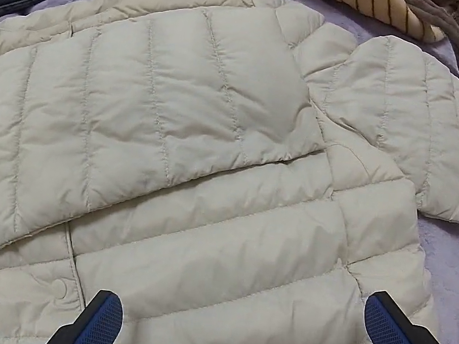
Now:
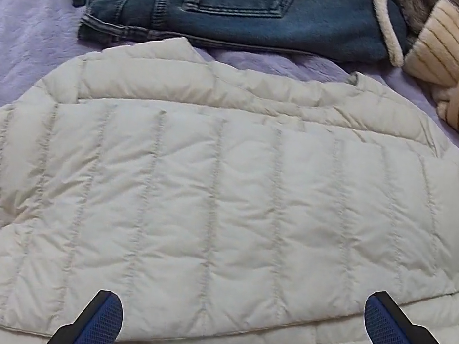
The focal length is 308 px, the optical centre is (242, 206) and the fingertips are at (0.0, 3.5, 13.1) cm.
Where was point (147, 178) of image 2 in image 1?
out of view
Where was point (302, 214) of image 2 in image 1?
[40, 115]
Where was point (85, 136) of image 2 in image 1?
out of view
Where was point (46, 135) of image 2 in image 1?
out of view
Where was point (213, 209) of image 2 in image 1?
out of view
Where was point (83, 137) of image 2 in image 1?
out of view
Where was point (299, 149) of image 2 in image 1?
[53, 57]
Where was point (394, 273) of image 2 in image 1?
[157, 147]
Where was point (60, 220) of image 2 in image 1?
out of view
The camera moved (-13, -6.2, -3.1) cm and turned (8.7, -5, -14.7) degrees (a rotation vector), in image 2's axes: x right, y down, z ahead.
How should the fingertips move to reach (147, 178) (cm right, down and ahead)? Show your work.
Match in image 1: out of view, so can't triangulate
Depth by eye ≈ 18.5 cm
Right of the camera ≈ -6.0 cm
Down from the camera ≈ -1.8 cm
Offset = (right, down, depth) - fingertips = (-6.0, -1.8, 18.5) - (0.0, 3.5, 13.1) = (-6.0, -5.3, 5.4) cm
Between the fingers? no
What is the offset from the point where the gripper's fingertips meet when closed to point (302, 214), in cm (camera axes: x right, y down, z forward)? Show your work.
Match in image 1: (40, 115)
Lens distortion: too large to triangulate
Depth by eye ≈ 19.3 cm
Right of the camera = (x - centre x) × depth / focal length = (302 - 242) × 19.3 / 308 = 3.8 cm
Down from the camera = (y - centre y) × depth / focal length = (214 - 206) × 19.3 / 308 = 0.5 cm
Offset = (right, down, depth) - fingertips = (3.8, 0.5, 19.3) - (0.0, 3.5, 13.1) = (3.8, -3.0, 6.2) cm
Between the fingers? no
